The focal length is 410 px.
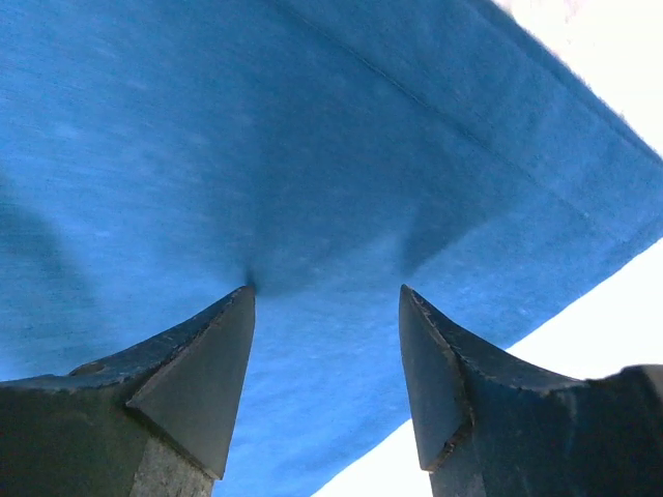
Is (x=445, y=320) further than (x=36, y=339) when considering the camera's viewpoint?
No

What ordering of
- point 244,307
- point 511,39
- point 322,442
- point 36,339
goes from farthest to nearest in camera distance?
1. point 322,442
2. point 36,339
3. point 244,307
4. point 511,39

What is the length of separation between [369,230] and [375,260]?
0.56 inches

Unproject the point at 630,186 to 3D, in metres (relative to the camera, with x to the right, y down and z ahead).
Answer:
(0.103, -0.021, 0.143)

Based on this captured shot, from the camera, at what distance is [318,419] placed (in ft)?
0.71

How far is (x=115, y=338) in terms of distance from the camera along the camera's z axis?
162 mm

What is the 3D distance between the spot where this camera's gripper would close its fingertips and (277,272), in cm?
2.0

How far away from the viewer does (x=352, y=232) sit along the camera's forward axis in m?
0.14

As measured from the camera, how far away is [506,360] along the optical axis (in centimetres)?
8.2

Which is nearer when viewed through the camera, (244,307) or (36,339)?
(244,307)

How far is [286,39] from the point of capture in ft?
0.34

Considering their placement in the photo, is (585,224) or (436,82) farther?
(585,224)

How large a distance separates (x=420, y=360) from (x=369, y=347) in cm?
7.7

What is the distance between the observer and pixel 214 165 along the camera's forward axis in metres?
0.12

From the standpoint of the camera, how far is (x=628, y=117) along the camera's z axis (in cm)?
12.7

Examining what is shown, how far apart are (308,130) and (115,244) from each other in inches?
2.96

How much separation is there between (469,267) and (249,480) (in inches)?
7.86

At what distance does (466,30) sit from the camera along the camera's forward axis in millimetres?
106

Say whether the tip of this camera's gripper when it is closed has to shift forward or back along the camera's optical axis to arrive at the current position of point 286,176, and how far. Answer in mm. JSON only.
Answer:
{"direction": "back", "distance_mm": 23}

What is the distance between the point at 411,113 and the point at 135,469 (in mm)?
107

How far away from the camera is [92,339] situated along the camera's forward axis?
0.16m

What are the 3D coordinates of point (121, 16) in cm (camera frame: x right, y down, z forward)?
(-5.1, -5.4, 9.5)

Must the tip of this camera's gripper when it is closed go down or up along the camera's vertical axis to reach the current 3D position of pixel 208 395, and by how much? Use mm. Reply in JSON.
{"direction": "down", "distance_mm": 18}

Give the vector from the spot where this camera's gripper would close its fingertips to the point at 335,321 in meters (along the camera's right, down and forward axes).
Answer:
(0.003, 0.013, 0.021)

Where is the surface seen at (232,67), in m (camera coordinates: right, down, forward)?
(-0.028, -0.046, 0.105)

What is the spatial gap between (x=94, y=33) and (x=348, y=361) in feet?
0.50

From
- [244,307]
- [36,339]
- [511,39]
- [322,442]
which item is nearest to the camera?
[511,39]
